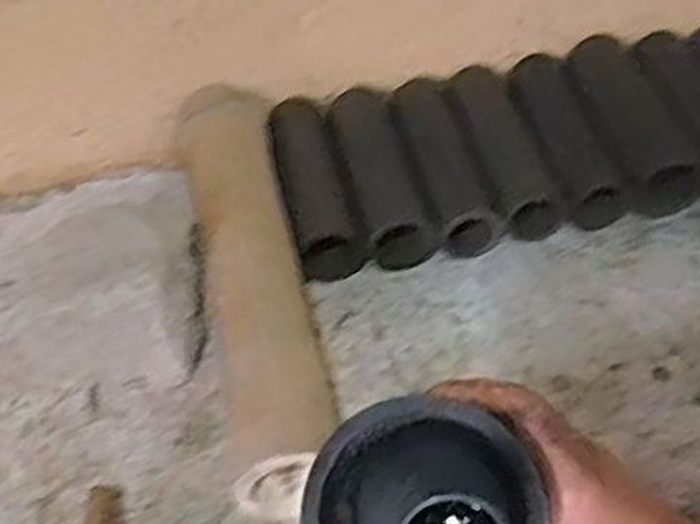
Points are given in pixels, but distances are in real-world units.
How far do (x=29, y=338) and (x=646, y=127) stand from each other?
49.1 cm

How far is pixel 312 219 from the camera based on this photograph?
68.7 cm

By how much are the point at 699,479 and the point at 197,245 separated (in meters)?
0.386

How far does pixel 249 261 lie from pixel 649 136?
32.8 centimetres

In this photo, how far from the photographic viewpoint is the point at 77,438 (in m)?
0.626

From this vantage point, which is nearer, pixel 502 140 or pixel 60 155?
pixel 502 140

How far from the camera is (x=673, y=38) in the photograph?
779mm

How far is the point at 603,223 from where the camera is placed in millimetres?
674

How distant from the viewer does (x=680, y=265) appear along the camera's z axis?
0.652 m

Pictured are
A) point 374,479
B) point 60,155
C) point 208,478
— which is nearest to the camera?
point 374,479

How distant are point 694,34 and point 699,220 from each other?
0.203m

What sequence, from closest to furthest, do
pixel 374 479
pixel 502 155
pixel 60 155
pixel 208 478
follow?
1. pixel 374 479
2. pixel 208 478
3. pixel 502 155
4. pixel 60 155

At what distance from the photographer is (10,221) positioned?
2.676ft

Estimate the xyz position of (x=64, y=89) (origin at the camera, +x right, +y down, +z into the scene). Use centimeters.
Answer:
(-23.8, -14.4, 77.0)

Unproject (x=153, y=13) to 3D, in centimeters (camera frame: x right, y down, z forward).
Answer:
(-15.5, -19.7, 73.0)

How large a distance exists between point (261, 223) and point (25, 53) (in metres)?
0.263

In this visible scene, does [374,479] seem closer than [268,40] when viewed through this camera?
Yes

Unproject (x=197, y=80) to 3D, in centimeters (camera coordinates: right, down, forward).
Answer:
(-12.9, -15.3, 77.1)

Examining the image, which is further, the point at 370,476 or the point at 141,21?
the point at 141,21

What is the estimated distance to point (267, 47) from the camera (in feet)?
2.502

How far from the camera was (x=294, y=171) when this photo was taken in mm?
725

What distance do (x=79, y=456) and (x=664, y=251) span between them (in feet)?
1.493

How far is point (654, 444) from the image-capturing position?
552 millimetres
